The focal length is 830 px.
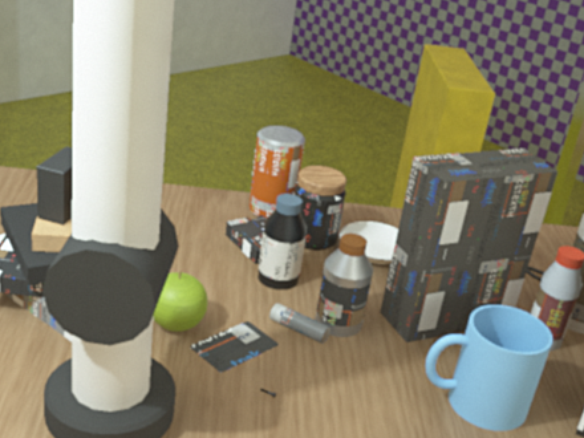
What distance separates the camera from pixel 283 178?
1.148m

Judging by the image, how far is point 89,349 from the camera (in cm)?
72.3

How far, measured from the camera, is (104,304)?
2.226 feet

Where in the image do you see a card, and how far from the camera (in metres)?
(234, 347), 0.915 metres

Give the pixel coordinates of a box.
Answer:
(463, 238)

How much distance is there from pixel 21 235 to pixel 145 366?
0.858ft

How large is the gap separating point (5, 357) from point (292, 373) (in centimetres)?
29.7

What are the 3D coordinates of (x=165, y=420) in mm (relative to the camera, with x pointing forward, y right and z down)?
(769, -118, 187)

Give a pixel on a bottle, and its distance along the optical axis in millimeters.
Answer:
(283,244), 998 millimeters

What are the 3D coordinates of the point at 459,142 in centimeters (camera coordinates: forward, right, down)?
(230.3, 46.4, -21.1)

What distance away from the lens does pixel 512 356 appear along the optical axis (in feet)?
2.642

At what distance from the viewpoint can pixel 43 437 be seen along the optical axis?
0.761 metres

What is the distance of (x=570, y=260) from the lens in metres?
0.939

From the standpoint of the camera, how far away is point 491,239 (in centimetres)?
94.0

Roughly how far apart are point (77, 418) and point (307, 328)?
0.294 m

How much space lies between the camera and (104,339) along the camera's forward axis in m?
0.695
